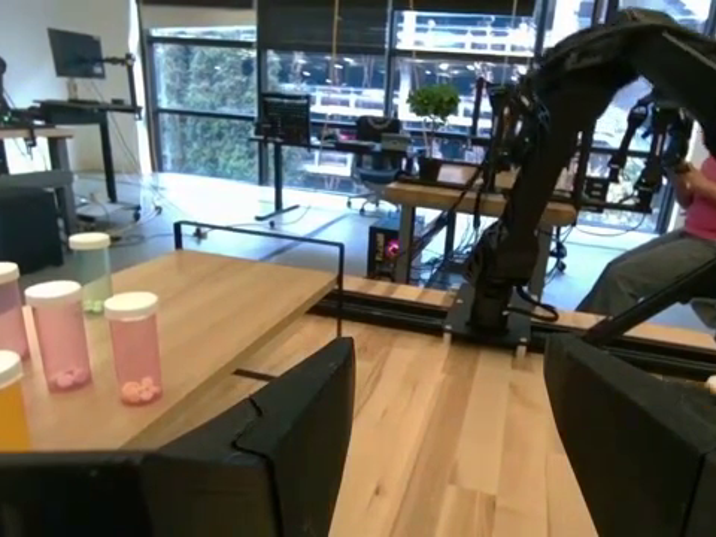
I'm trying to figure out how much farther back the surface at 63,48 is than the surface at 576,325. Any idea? About 2.91 meters further away.
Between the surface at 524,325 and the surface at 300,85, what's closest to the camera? Closer: the surface at 524,325
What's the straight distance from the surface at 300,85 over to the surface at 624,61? Straight line: 4.45 meters.
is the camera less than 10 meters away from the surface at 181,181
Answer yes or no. Yes
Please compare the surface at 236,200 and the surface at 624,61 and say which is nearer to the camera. It looks like the surface at 624,61 is nearer.
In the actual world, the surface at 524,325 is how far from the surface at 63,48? Around 4.10 meters, point to point.
